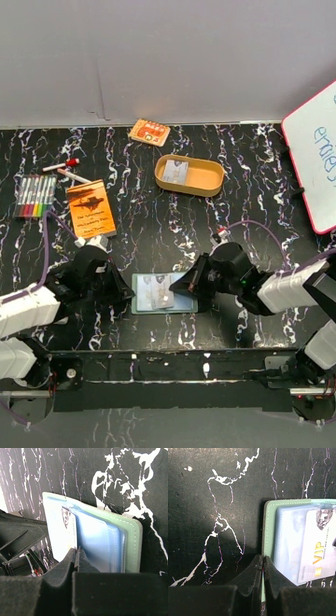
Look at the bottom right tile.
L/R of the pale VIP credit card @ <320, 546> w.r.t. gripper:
right
